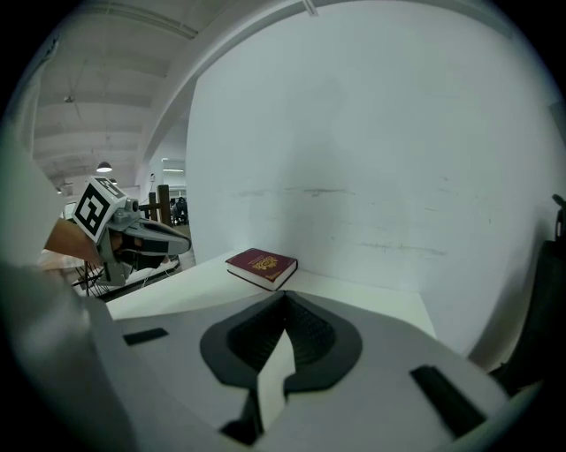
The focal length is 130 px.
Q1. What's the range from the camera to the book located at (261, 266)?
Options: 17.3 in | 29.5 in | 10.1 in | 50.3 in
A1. 17.3 in

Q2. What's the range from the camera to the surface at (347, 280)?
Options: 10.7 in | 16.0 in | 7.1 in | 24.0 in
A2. 16.0 in

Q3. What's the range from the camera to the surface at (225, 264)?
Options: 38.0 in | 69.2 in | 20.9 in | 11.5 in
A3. 20.9 in

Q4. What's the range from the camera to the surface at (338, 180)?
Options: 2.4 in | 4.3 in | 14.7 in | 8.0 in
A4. 14.7 in

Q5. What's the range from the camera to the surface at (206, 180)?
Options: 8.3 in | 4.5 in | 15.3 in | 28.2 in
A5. 28.2 in

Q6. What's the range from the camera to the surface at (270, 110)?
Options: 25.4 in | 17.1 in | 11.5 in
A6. 17.1 in

